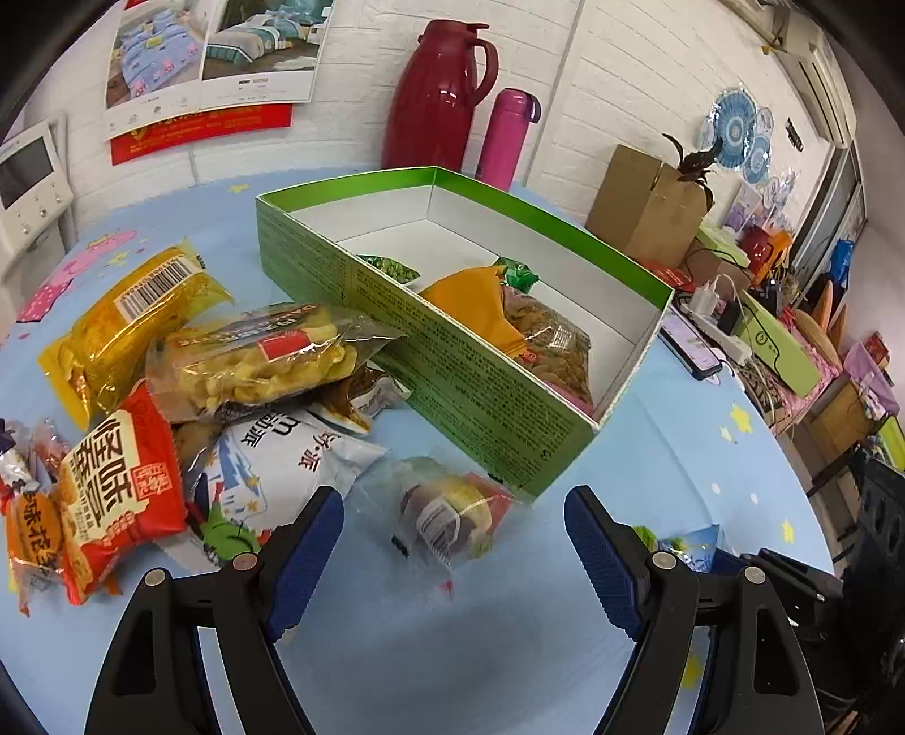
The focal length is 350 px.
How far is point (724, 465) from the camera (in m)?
0.220
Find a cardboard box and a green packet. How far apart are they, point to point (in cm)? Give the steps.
Cardboard box: pixel (645, 212), depth ≈ 59.6 cm
Green packet: pixel (516, 274), depth ≈ 24.9 cm
Gap across the image ≈ 48.2 cm
Depth gap = 59.6 - 24.9 = 34.7 cm
Straight-line distance = √(gap across the image² + depth gap²) = √(48.2² + 34.7²) = 59.4 cm
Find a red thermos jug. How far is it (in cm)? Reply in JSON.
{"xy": [413, 144], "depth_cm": 41.6}
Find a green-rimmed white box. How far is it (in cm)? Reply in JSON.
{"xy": [441, 223], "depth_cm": 36.2}
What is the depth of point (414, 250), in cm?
31.5
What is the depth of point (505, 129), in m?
0.417
